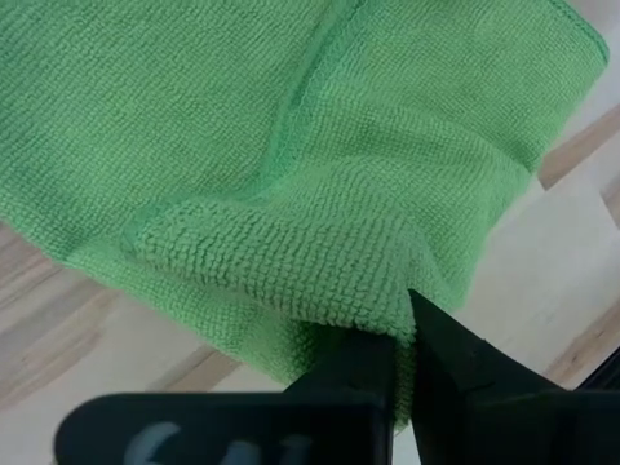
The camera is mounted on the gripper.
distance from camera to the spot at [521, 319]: 19.2 cm.
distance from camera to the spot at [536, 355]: 19.6 cm.
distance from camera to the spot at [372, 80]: 15.7 cm.
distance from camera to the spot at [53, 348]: 15.8 cm.
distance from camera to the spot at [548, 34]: 16.0 cm.
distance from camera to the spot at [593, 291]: 19.8 cm.
